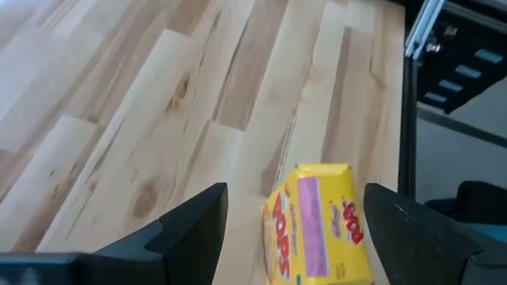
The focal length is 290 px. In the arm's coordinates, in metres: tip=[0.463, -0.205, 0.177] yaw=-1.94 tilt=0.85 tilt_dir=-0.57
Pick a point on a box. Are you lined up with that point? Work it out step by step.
Box: pixel (313, 235)
Where the gripper would land, going straight down: (241, 256)
Gap right in the picture ≈ 0.026 m
Gap up in the picture ≈ -0.003 m
Picture right, in the arm's axes = (cos(yaw), sin(yaw)) = (cos(-1.94), sin(-1.94)) = (-0.361, -0.933)
Picture up, in the arm's axes = (-sin(yaw), cos(yaw)) = (0.933, -0.361)
Move = gap right × picture right + gap up × picture up = 0.026 × (-0.361, -0.933) + (-0.003) × (0.933, -0.361) = (-0.012, -0.023) m
New position = tip + move = (0.463, -0.205) + (-0.012, -0.023) = (0.451, -0.228) m
Distance to move = √((-0.012)² + (-0.023)²) = 0.026 m
Lined up (within 0.02 m)? 0.026 ≥ 0.02, so no
